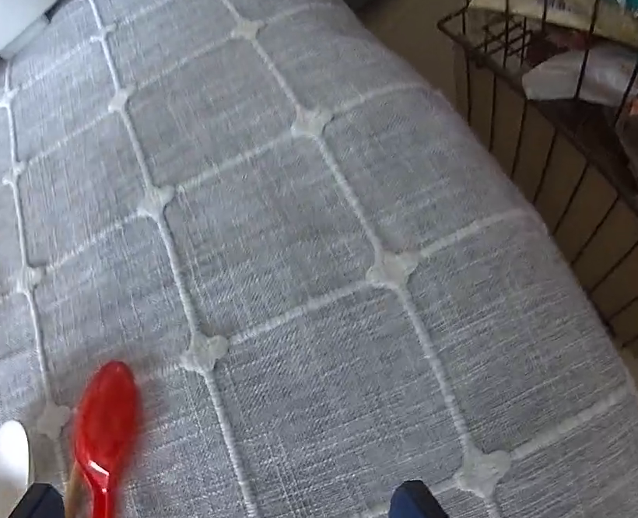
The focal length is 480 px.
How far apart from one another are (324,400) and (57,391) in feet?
0.360

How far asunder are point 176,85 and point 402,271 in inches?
5.48

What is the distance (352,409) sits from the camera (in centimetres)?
14.5

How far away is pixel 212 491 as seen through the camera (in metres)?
0.142

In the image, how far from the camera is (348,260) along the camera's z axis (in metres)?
0.165

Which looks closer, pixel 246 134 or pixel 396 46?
pixel 246 134

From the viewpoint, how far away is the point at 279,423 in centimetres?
14.8

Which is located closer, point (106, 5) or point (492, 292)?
point (492, 292)

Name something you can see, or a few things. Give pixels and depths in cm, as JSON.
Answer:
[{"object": "glossy red plastic spoon", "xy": [103, 482], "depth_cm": 14.6}]

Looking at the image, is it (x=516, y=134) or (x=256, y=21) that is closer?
(x=256, y=21)

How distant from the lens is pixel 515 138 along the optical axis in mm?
349

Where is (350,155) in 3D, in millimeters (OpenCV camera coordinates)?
(13, -39, 181)

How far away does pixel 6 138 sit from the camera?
9.22 inches

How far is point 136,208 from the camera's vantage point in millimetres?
192

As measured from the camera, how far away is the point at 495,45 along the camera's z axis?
305 mm

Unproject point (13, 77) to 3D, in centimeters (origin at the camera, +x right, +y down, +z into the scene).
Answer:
(-18.9, -13.2, 25.4)

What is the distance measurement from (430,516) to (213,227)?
13.0 centimetres

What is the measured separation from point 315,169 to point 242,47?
0.082 m
